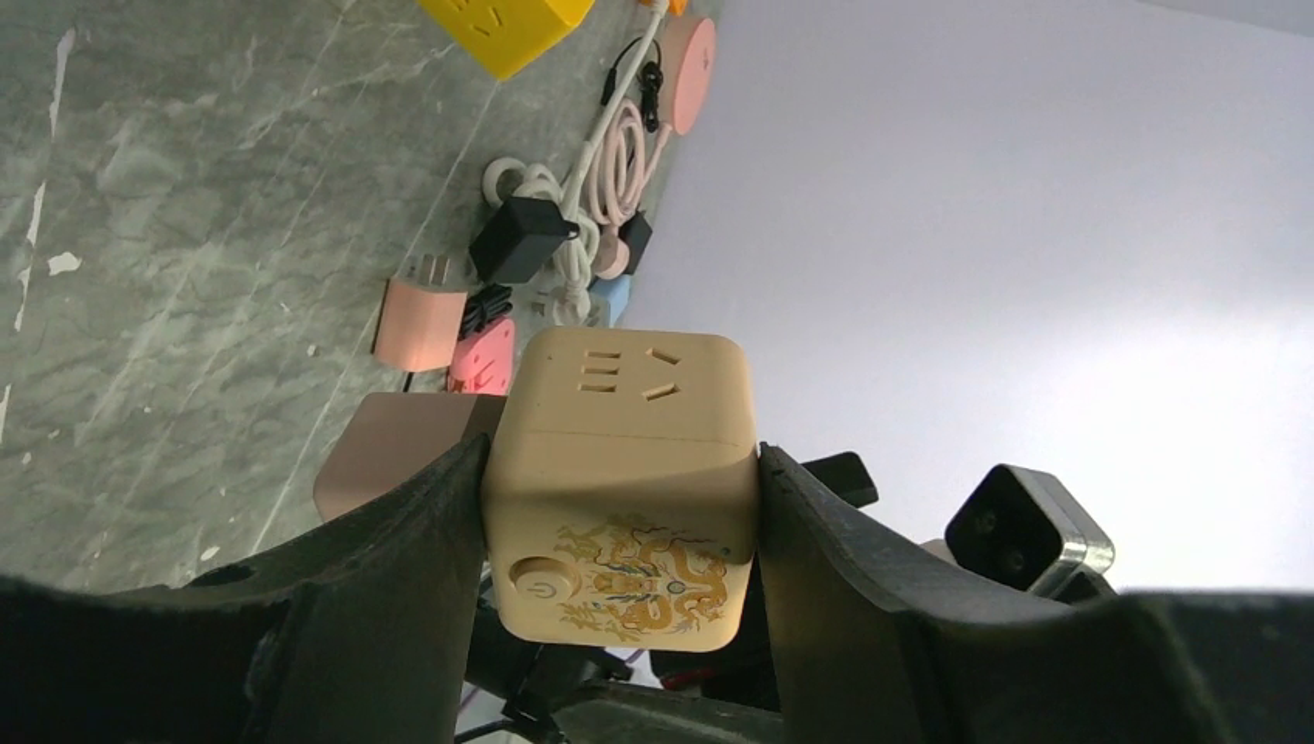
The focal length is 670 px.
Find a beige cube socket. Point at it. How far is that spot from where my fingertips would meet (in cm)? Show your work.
Where the fingertips would meet: at (627, 455), depth ≈ 14.9 cm
Beige cube socket: at (629, 467), depth ≈ 13.3 cm
Ahead = object depth - fingertip depth = 13.3 - 14.9 = -1.6 cm
Right of the fingertips ≈ 0.1 cm
Down from the fingertips ≈ 0.1 cm
Distance = sqrt(ahead^2 + right^2 + down^2) = sqrt((-1.6)^2 + 0.1^2 + 0.1^2) = 1.6 cm
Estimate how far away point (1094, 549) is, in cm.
20.9
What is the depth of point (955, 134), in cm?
71.5
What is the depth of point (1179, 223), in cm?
67.0
